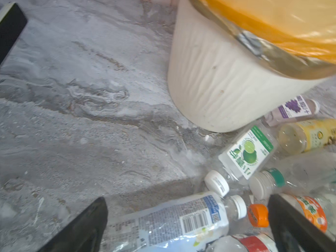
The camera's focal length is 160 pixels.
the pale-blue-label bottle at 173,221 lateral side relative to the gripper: left
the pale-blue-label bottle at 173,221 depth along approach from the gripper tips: 6.1cm
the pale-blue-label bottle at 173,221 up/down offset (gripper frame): down by 11.3cm
